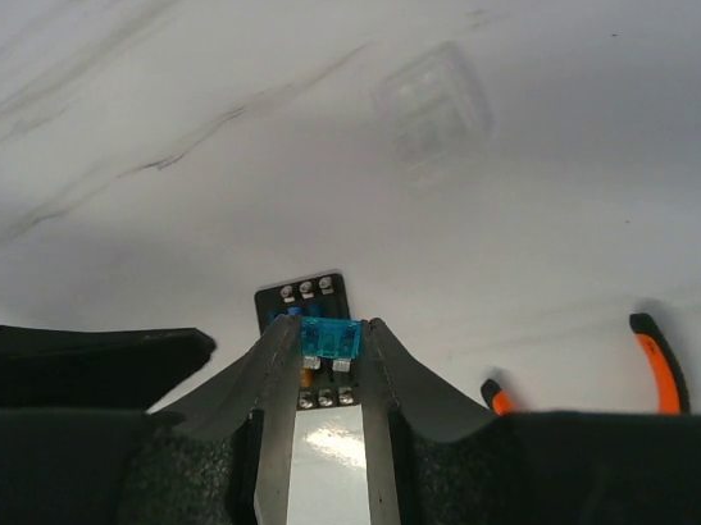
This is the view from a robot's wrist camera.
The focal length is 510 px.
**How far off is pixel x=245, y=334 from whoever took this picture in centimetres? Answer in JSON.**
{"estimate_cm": 36.3}

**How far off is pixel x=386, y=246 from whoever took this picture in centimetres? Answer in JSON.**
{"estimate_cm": 31.6}

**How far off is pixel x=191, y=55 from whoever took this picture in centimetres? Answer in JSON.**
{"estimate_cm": 39.5}

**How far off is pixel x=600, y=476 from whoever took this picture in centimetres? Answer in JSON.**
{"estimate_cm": 3.1}

